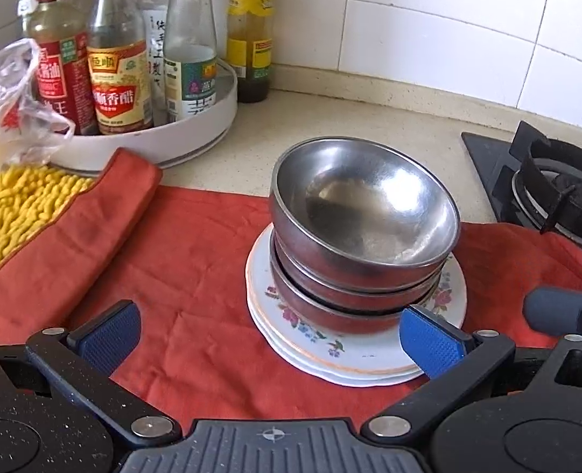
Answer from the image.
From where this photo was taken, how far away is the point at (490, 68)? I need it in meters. 0.593 meters, roughly.
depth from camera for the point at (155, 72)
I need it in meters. Around 0.453 meters.
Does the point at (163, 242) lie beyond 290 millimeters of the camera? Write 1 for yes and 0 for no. 1
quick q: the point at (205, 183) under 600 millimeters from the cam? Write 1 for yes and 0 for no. 1
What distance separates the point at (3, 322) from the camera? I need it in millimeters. Around 262 millimeters.
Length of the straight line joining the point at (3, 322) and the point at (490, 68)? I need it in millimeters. Approximately 749 millimeters.
